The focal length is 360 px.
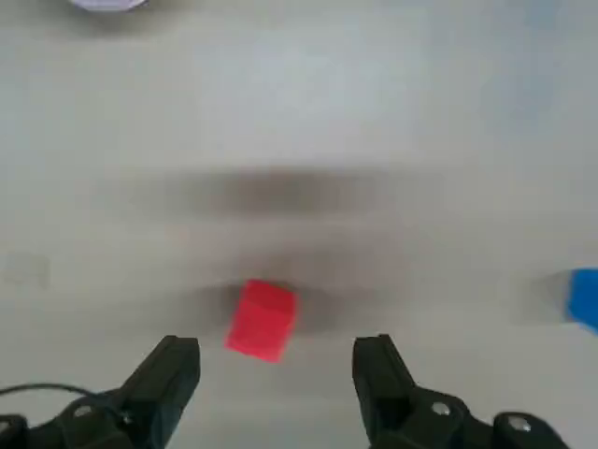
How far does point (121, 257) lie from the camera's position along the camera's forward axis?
23.9cm

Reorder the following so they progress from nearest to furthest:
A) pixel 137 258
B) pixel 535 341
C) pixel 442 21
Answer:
pixel 442 21 < pixel 137 258 < pixel 535 341

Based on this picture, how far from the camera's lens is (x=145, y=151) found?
22.2 cm

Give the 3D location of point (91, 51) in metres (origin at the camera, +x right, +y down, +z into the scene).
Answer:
(-0.122, -0.102, 0.207)

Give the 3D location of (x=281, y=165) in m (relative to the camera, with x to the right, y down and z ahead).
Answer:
(-0.013, -0.039, 0.226)

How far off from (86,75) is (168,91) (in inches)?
1.90

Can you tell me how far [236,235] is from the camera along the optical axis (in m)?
0.237

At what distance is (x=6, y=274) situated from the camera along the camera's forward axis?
24.0 centimetres

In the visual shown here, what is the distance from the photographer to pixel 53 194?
22.7 cm

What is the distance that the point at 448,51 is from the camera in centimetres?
21.1

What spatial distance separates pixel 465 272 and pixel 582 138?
11.0 cm

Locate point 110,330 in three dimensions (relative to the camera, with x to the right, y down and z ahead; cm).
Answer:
(-13.4, 7.2, 25.2)

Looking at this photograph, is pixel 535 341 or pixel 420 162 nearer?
pixel 420 162

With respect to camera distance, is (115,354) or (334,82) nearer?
(334,82)

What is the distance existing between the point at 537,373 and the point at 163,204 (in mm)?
295

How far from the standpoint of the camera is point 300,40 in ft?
0.682

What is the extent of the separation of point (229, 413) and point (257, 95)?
22.8 centimetres

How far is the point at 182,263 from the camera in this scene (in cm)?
24.1

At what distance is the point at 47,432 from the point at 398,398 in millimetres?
86

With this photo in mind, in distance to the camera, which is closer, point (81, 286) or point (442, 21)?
point (442, 21)

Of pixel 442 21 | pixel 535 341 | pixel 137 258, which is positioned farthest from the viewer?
pixel 535 341

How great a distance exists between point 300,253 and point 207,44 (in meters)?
0.138

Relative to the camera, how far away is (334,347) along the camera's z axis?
10.19 inches
